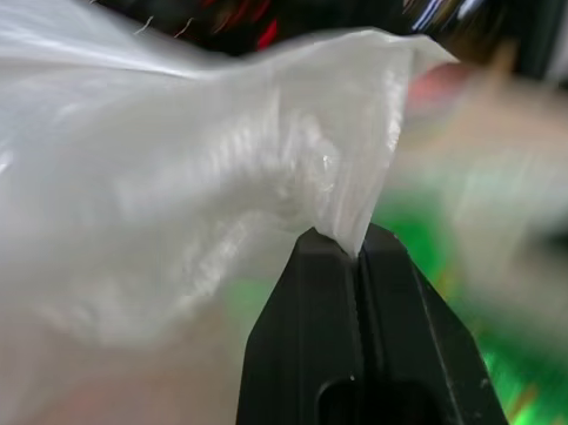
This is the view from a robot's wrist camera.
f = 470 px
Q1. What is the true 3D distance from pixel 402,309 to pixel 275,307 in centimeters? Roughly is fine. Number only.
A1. 2

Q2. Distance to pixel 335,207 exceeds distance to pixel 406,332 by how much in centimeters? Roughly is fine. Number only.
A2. 2

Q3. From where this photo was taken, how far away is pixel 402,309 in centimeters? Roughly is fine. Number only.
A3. 7

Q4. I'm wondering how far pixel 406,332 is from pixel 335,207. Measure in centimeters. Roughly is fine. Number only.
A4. 3

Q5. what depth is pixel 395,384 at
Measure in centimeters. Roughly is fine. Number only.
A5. 6

